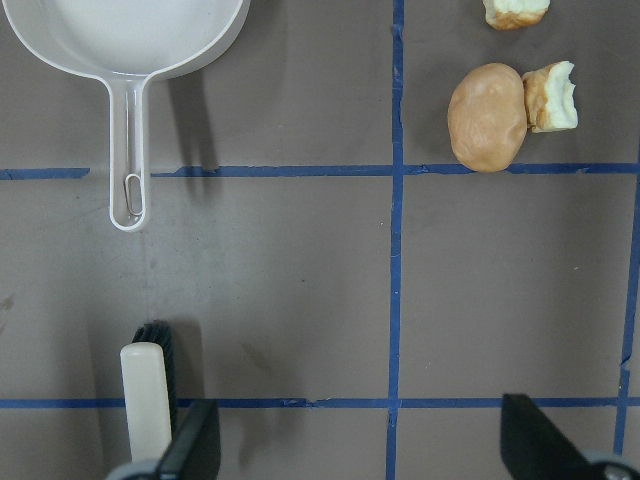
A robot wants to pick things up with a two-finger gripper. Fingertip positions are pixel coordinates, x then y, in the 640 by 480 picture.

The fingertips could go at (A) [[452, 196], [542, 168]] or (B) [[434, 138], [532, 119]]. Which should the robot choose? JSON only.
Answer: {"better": "B", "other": "slips"}

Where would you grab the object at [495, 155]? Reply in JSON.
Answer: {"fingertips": [[436, 125], [529, 115]]}

